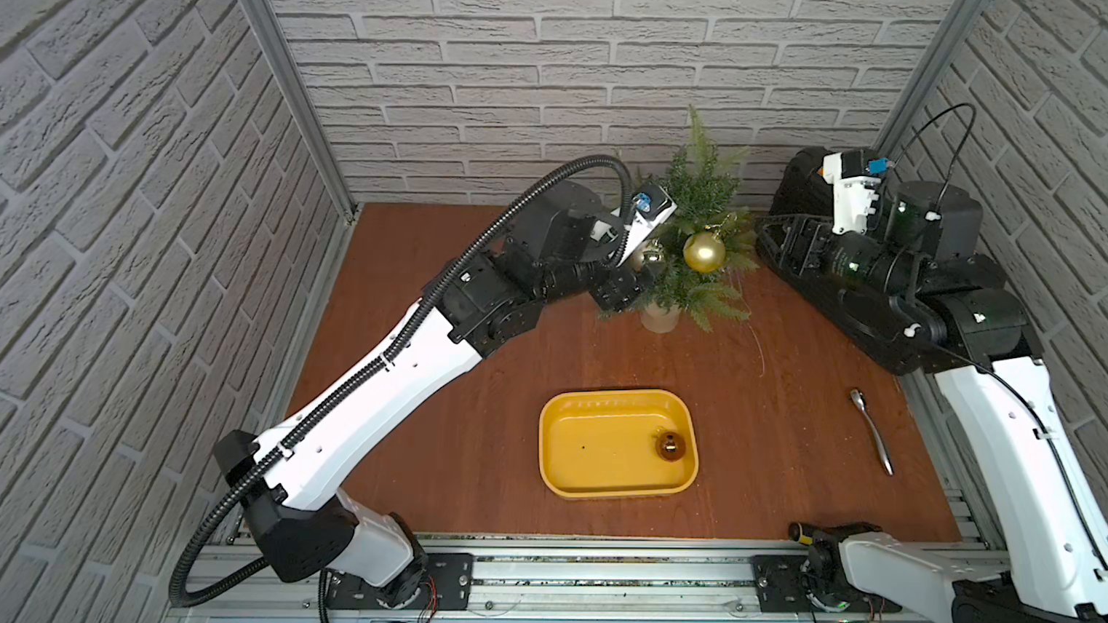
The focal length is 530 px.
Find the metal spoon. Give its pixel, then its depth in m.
(858, 397), 0.921 m
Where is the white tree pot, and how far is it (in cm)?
(655, 321), 100.3 cm
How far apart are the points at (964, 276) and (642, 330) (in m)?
0.604
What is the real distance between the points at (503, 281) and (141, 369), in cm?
54.5
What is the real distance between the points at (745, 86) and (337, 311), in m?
0.922
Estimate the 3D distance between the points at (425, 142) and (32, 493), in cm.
80.8
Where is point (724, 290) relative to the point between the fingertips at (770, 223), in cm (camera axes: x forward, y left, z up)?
16.1, 1.1, -9.4
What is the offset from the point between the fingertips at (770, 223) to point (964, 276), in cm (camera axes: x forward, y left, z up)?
-19.3, -10.4, -6.1
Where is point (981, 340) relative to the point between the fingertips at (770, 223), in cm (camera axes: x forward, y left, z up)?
-24.1, -8.3, -11.3
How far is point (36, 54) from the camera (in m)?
0.528
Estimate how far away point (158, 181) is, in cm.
69.0
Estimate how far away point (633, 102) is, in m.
1.064
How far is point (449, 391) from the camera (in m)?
0.949
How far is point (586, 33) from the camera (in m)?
0.949
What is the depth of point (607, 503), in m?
0.819
